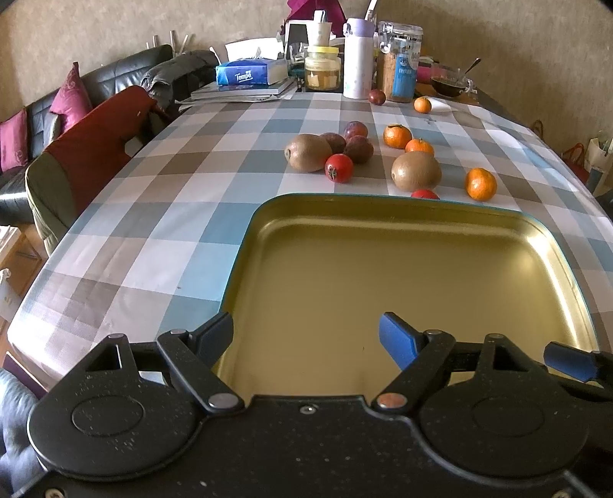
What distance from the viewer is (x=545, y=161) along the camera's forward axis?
1.348 feet

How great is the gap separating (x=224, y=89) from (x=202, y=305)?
0.60 metres

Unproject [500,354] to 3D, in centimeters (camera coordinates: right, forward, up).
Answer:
(6.6, 7.7, -3.6)

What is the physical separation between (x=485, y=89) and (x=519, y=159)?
4.856 feet

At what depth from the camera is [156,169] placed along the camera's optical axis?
38.0cm

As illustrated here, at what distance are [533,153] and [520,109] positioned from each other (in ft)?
5.13

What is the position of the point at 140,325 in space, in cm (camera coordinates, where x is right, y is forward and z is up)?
(-14.1, 20.3, -6.4)

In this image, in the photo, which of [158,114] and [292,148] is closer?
[292,148]

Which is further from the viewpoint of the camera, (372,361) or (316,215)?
(316,215)

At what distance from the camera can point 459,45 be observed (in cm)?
120.6

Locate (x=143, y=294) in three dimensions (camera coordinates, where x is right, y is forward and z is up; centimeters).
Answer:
(-14.9, 22.5, -4.0)

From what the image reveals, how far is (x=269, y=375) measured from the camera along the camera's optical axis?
17.9 cm

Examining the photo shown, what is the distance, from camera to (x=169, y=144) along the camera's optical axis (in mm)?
438

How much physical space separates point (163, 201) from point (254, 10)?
1.64 metres

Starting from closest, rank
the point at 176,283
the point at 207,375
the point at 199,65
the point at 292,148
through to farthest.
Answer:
the point at 207,375, the point at 176,283, the point at 292,148, the point at 199,65

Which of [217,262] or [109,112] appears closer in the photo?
[217,262]

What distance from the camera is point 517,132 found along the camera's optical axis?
51.3 cm

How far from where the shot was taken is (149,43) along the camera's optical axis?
4.447 ft

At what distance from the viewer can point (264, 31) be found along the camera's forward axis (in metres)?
1.33

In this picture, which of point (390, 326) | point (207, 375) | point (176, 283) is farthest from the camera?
point (176, 283)

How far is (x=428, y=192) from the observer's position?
0.28m

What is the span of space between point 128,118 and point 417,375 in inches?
26.54
